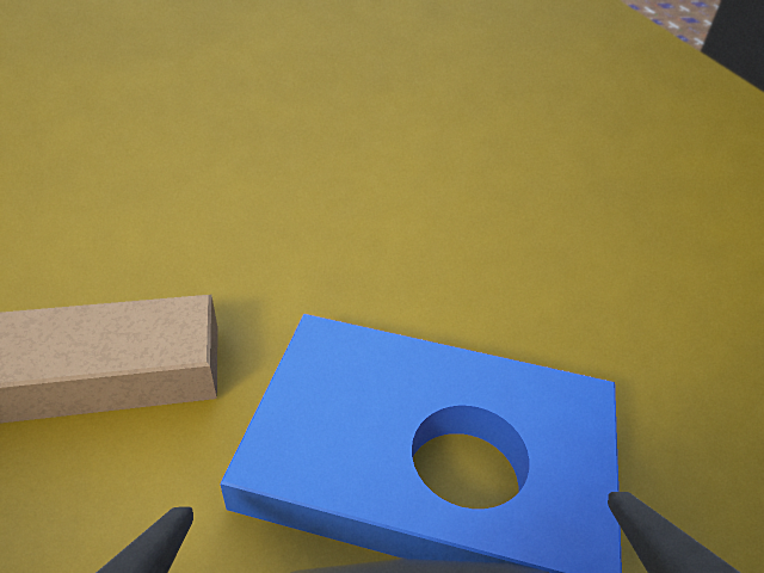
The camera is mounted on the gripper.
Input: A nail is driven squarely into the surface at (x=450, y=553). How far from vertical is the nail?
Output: around 90°
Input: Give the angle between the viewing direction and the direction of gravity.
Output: around 47°
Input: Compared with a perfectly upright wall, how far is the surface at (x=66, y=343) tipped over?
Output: around 90°
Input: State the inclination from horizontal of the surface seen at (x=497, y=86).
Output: around 0°
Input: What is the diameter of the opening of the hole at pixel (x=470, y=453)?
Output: around 1.1 in
